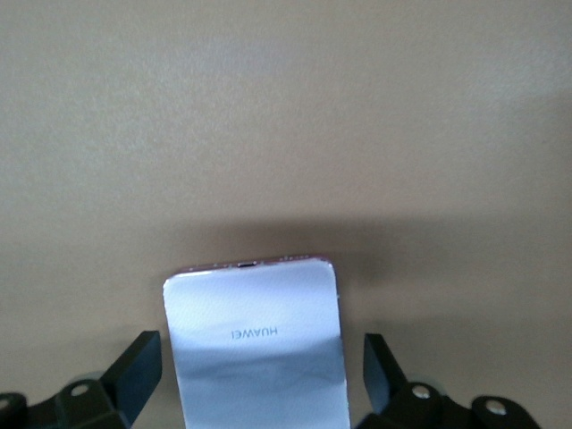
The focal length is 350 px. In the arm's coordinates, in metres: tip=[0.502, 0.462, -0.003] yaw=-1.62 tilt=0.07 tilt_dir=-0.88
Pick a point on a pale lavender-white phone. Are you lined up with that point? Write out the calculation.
Pale lavender-white phone: at (255, 325)
Where the gripper would land: (265, 341)
Offset right in the picture ≈ -0.004 m
Offset up in the picture ≈ 0.015 m
Picture right, in the arm's axes = (cos(yaw), sin(yaw)) = (cos(-1.62), sin(-1.62)) = (-0.049, -0.999)
Picture up, in the arm's axes = (-sin(yaw), cos(yaw)) = (0.999, -0.049)
Move = offset right × picture right + offset up × picture up = -0.004 × (-0.049, -0.999) + 0.015 × (0.999, -0.049) = (0.015, 0.003) m
Goal = tip + move = (0.502, 0.462) + (0.015, 0.003) = (0.517, 0.465) m
Distance to move = √(0.015² + 0.003²) = 0.015 m
Lined up (within 0.02 m)? 0.015 < 0.02, so yes
